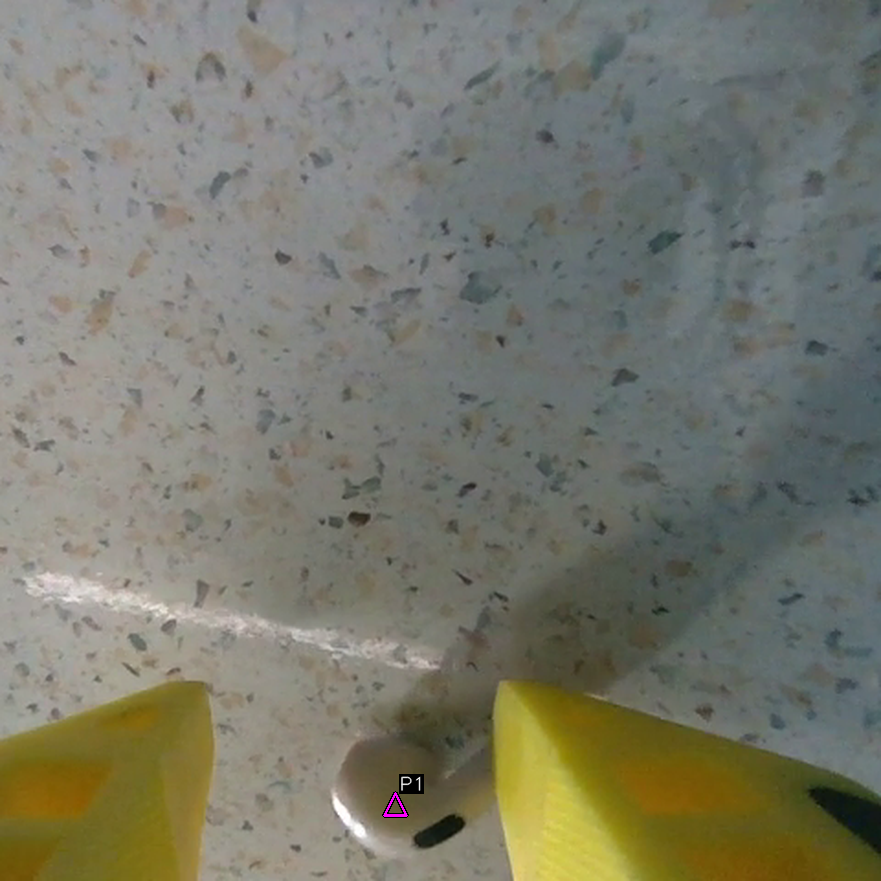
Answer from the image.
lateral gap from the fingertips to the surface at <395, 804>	right 0.6 cm
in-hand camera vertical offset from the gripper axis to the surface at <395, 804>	down 1.3 cm
